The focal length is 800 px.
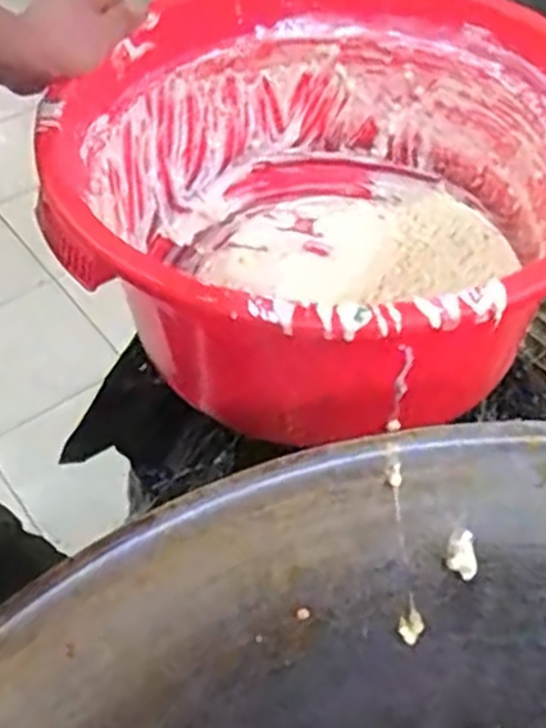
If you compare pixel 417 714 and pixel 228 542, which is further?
pixel 417 714

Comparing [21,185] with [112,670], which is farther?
[21,185]

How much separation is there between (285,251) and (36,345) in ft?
3.231

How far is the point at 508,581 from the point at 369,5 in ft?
1.797

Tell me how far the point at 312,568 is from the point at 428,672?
0.363ft

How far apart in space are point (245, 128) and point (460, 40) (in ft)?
0.737

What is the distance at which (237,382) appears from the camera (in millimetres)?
612

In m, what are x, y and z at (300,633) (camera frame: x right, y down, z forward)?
(0.017, 0.166, 0.493)

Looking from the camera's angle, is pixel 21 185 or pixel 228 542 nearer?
pixel 228 542

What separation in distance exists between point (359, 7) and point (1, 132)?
5.288 ft

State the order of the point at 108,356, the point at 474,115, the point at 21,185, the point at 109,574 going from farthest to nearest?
the point at 21,185 → the point at 108,356 → the point at 474,115 → the point at 109,574

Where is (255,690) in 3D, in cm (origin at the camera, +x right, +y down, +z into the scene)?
(-1.0, 19.9, 48.7)

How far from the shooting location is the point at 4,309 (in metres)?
1.701

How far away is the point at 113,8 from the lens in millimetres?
656

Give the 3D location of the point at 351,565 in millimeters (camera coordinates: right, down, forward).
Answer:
(49, 124, 491)

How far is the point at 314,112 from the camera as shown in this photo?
0.830m

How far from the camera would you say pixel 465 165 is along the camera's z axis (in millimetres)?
792

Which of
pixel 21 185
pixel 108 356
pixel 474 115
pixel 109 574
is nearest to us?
pixel 109 574

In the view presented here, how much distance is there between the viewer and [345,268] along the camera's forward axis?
77.8 cm

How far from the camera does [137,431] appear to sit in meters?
0.846

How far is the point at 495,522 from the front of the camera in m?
0.490

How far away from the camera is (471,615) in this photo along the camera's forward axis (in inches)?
20.02

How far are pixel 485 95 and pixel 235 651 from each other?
0.538m
